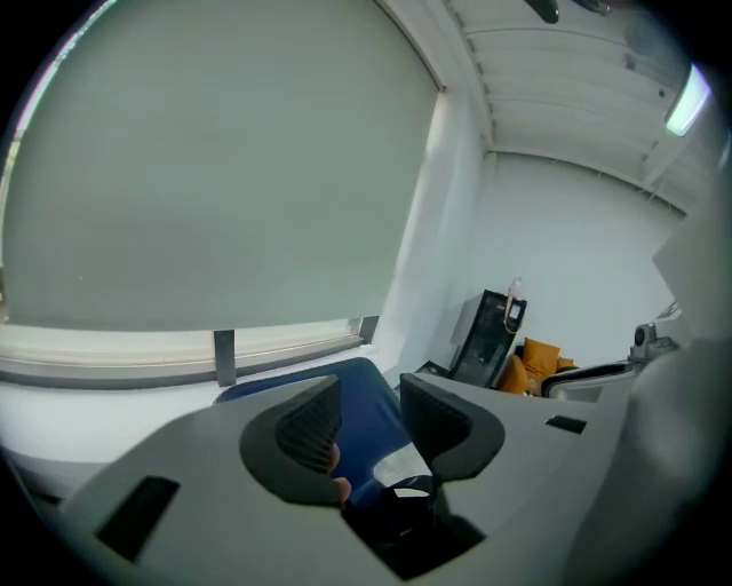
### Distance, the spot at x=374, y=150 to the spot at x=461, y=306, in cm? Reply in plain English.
I get 158.4 cm.

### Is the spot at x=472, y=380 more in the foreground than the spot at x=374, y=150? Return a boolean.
False

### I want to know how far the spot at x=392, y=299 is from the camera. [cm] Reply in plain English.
About 110.4 cm from the camera.

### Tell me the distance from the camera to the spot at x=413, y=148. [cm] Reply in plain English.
Roughly 82.6 cm.

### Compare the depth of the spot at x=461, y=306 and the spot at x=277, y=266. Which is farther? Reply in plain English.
That's the spot at x=461, y=306.

